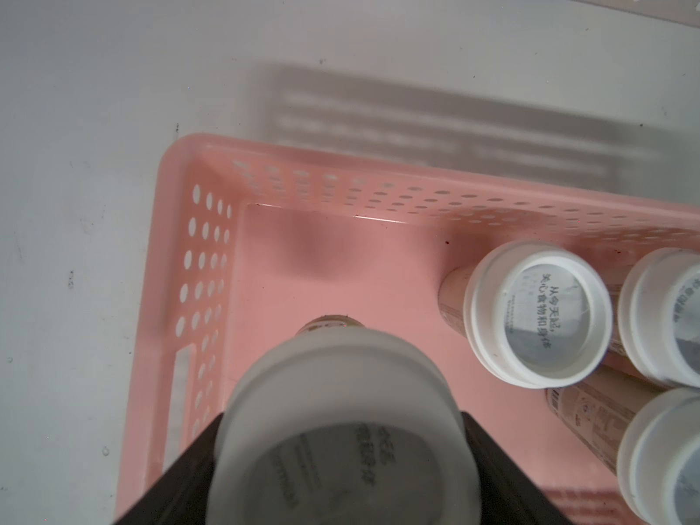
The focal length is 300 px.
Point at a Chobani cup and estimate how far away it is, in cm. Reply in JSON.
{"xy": [528, 305], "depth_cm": 14.9}
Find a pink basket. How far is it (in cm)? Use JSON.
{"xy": [268, 254], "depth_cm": 20.8}
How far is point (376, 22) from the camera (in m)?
0.225
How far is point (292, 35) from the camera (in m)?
0.218
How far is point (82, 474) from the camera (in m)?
0.196
